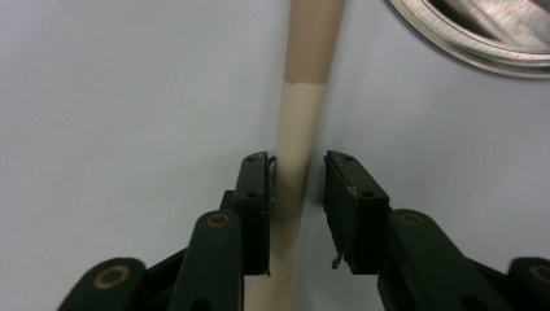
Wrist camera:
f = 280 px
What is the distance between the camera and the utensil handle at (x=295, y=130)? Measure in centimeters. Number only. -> 8.9
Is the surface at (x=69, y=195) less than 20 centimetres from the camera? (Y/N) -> Y
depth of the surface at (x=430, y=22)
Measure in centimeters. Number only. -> 10.0
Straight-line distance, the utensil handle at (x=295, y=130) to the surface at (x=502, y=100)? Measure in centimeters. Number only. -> 7.8
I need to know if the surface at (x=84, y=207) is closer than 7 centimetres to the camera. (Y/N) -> N
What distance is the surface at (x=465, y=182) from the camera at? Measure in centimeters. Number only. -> 10.3
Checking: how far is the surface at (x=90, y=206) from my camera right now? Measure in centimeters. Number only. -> 10.3
